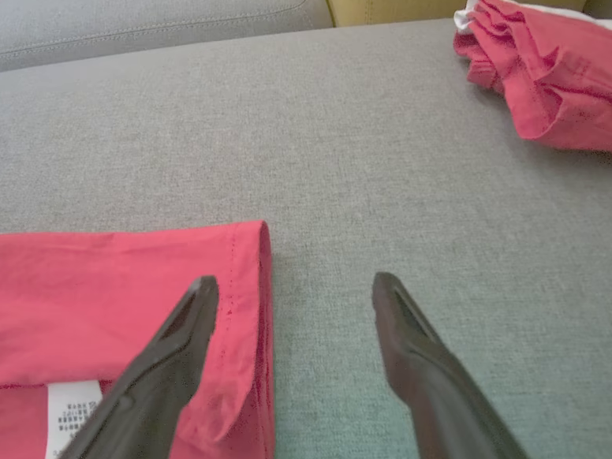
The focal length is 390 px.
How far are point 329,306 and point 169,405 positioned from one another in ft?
0.363

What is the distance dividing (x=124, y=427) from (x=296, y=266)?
0.131 meters

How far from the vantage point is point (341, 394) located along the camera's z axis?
15.5 centimetres

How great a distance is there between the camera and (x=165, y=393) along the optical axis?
0.072m

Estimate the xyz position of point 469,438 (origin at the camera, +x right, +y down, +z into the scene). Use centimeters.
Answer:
(2.7, 3.5, 6.2)

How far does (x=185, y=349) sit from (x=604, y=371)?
16.9 centimetres

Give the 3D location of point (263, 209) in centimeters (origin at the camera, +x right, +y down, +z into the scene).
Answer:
(-2.4, -1.1, 21.3)

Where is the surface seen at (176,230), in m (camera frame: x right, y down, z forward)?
(-0.062, 0.001, 0.184)

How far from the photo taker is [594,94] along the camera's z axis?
20.5cm

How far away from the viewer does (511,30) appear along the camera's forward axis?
9.59 inches

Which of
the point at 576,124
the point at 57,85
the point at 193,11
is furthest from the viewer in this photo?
the point at 193,11

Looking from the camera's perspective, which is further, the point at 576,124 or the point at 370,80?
the point at 370,80

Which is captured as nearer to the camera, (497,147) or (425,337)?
(425,337)

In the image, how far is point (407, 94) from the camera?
28.2 centimetres

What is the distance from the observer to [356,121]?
0.261 metres

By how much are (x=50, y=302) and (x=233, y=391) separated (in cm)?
9.8

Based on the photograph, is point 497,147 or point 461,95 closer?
point 497,147

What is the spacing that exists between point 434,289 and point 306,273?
0.198 ft

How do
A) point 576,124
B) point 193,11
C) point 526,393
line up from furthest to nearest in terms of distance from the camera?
point 193,11, point 576,124, point 526,393

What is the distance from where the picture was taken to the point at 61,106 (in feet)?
0.978

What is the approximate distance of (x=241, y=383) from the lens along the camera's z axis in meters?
0.134

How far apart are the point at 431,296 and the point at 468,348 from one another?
2.7 centimetres

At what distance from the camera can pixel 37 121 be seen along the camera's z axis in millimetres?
286
